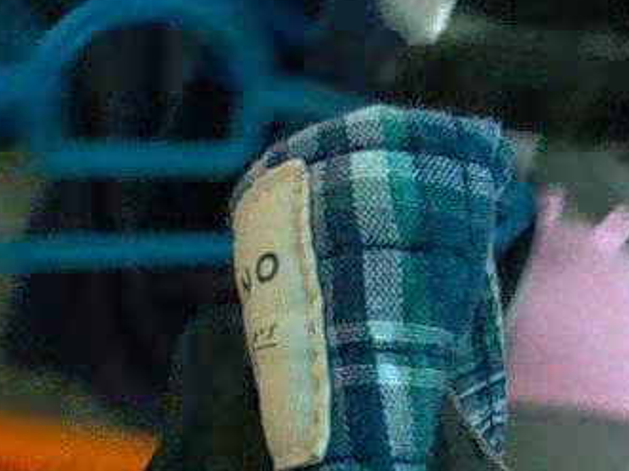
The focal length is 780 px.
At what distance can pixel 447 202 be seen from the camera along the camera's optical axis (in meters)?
0.067

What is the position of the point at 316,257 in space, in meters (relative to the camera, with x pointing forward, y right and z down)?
(0.066, 0.000, 0.002)

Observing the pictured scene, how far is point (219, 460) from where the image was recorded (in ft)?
0.211

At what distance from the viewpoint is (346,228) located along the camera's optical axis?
0.214 ft

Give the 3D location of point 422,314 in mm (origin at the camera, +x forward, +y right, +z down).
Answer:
(63, 9, 7)

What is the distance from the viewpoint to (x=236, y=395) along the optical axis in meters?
0.070

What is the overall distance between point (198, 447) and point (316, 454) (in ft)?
0.043

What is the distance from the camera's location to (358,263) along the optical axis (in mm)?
64

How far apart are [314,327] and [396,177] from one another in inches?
0.57

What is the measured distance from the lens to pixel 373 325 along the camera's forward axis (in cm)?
6.2

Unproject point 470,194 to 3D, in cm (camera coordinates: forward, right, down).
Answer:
(6.7, 1.3, -0.3)

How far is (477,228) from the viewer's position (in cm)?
6.7

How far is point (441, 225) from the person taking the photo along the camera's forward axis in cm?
6.6

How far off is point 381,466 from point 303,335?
1.2 cm

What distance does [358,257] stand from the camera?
2.53 inches
